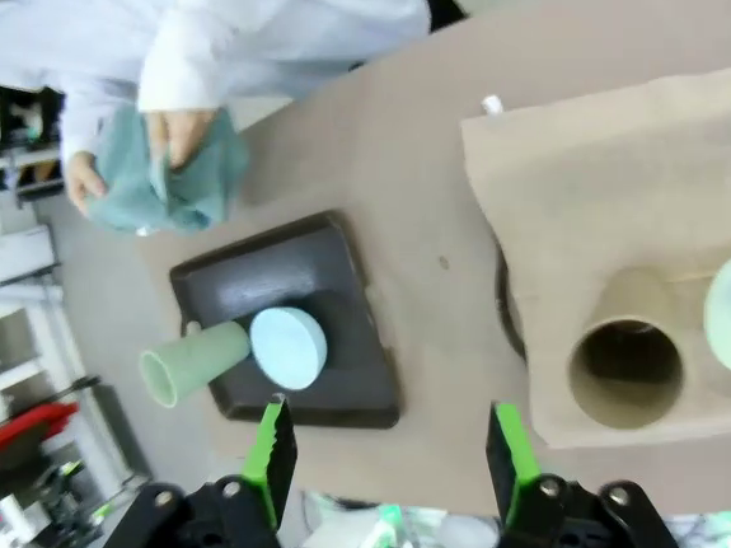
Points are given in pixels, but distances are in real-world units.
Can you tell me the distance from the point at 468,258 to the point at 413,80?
0.202 m

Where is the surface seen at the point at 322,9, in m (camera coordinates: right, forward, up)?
(-0.049, 0.452, 0.292)

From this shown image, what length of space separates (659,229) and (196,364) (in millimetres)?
593

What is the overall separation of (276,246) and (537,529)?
0.578 meters

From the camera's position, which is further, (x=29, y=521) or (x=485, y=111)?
(x=29, y=521)

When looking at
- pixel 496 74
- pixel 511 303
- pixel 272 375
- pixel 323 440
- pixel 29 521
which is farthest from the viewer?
pixel 29 521

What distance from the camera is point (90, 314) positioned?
128.34 inches

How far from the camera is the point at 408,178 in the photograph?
0.501m

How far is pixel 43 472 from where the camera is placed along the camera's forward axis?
119.41 inches

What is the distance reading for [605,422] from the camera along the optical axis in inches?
11.18

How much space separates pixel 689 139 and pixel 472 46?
23.0 centimetres

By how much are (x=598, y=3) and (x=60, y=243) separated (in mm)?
4120

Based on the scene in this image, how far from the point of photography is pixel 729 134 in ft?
0.984

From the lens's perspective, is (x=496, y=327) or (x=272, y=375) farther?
(x=272, y=375)

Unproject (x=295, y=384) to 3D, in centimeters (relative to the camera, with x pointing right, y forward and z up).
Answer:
(-9.4, 60.3, -14.8)

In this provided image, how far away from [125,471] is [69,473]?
564 millimetres

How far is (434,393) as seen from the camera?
55.9 cm

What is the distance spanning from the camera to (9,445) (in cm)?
270.1

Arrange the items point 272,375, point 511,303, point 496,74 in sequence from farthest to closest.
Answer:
point 272,375, point 511,303, point 496,74

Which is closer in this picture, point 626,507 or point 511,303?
point 626,507

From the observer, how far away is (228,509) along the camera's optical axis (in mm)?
95

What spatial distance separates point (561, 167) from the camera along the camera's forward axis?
1.291 ft

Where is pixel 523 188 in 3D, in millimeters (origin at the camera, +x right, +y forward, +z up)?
(149, 415, 82)
